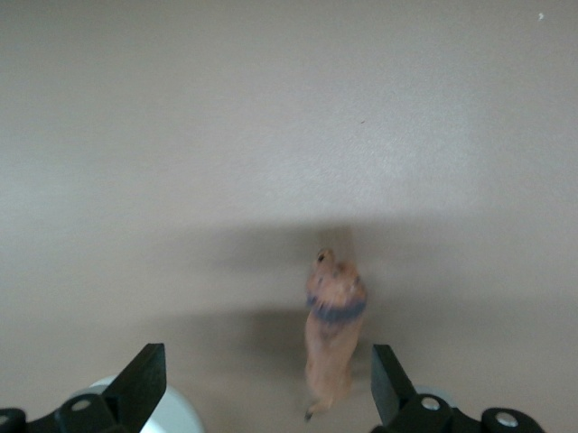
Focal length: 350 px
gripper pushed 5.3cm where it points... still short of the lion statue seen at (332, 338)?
No
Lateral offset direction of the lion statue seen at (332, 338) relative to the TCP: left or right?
The answer is right.
